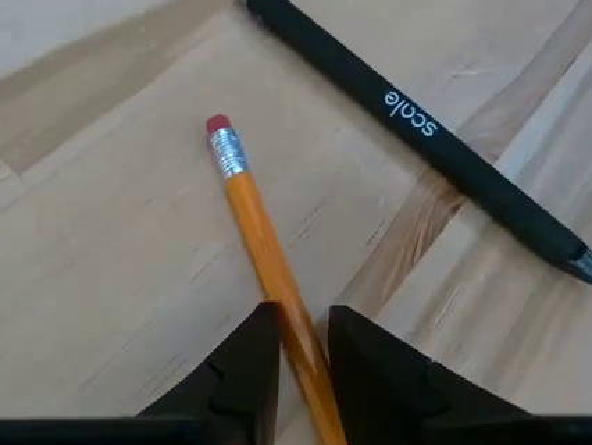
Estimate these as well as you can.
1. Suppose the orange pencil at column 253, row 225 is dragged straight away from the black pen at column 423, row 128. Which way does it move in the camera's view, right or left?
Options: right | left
left
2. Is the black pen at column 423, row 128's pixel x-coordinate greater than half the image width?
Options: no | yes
yes
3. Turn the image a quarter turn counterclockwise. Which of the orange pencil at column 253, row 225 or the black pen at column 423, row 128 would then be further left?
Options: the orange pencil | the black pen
the black pen
